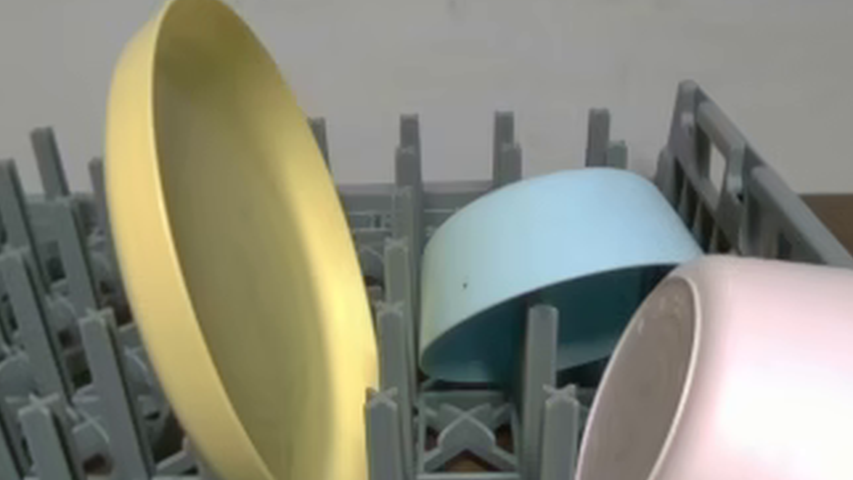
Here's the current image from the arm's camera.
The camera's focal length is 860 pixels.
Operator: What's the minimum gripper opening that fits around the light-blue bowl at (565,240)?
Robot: Probably around 10.1 centimetres.
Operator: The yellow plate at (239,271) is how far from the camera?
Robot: I'd estimate 31.7 centimetres.
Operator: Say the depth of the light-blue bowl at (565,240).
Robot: The light-blue bowl at (565,240) sits about 29.9 centimetres away.
